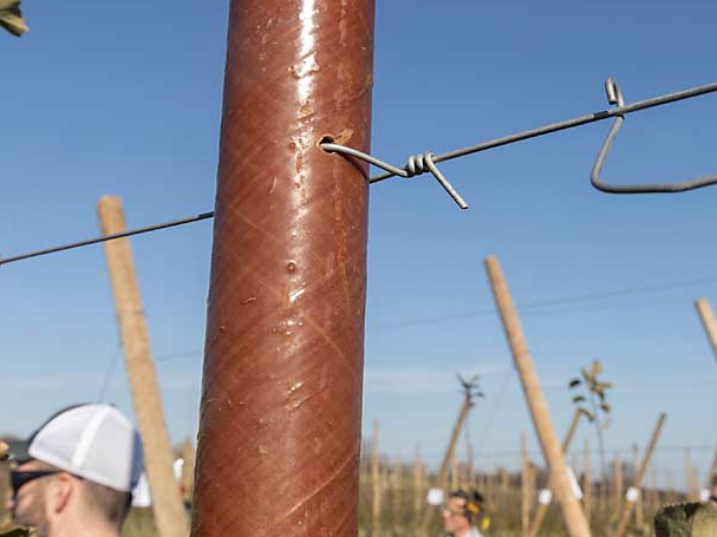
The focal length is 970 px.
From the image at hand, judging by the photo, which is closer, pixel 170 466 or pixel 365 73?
pixel 365 73

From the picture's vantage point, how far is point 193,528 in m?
0.98

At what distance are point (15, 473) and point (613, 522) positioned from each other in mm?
10339

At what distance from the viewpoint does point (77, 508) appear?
9.63 ft

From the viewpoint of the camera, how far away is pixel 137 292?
16.3 feet

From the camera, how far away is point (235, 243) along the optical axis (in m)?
0.99

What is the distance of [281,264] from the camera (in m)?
0.96

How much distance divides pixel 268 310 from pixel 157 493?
3.94 m

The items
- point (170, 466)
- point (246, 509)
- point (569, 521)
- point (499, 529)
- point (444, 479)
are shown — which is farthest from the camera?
point (499, 529)

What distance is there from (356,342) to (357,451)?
0.35 feet

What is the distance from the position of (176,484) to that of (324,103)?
399 cm

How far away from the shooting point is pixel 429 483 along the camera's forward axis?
47.9ft

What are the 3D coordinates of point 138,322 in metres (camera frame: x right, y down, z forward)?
(-1.08, 0.26, 4.89)

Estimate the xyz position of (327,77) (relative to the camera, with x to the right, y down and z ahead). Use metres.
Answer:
(-0.03, -0.20, 1.02)

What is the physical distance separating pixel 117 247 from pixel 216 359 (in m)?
4.15

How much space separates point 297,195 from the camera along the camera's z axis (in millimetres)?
975

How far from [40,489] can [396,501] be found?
10419 millimetres

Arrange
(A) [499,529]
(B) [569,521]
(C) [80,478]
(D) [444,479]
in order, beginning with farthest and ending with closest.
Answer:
(A) [499,529] > (D) [444,479] > (B) [569,521] > (C) [80,478]

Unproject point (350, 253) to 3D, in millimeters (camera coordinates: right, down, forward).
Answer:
(-8, -16, 995)

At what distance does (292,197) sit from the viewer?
975 millimetres

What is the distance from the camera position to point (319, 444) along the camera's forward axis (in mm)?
939

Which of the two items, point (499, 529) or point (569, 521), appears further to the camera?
point (499, 529)
